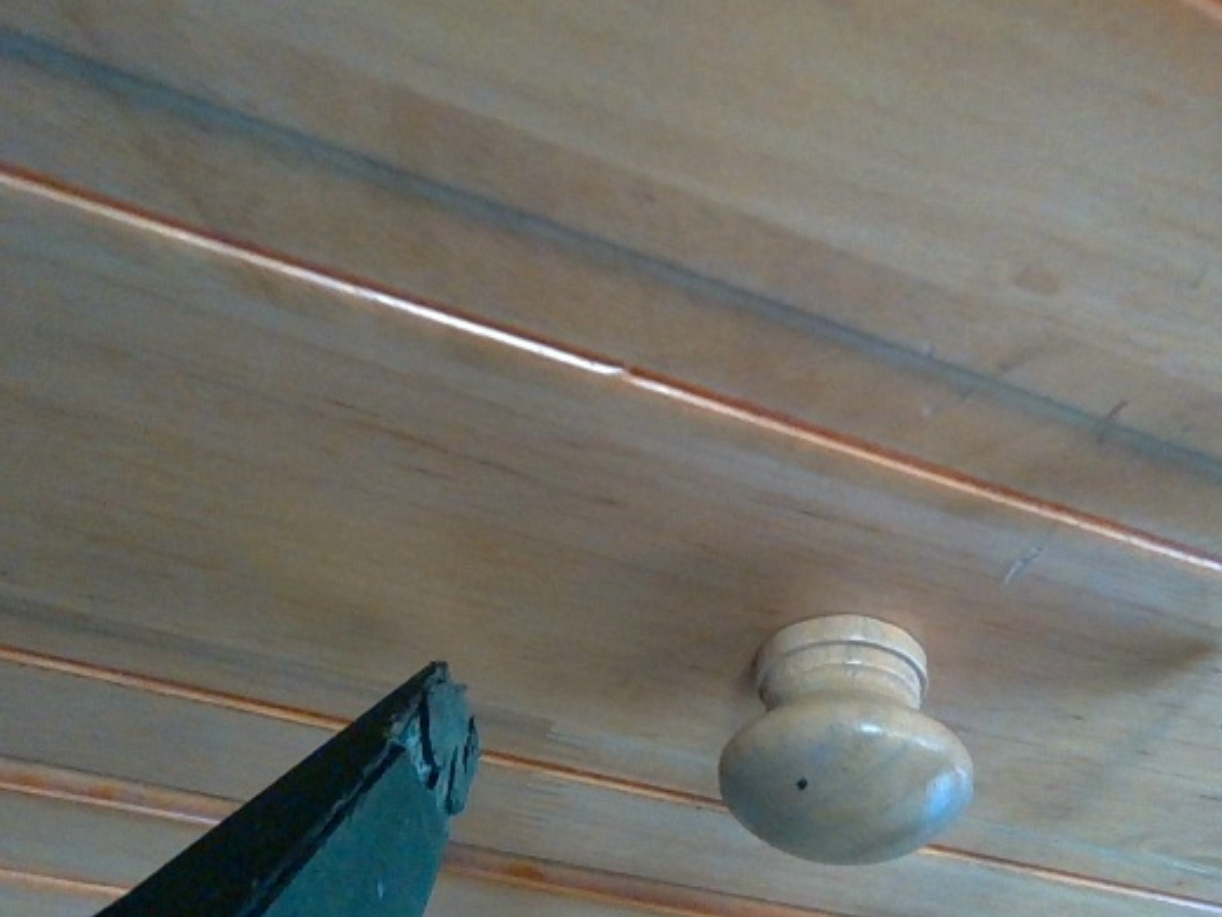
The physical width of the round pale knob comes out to one inch.
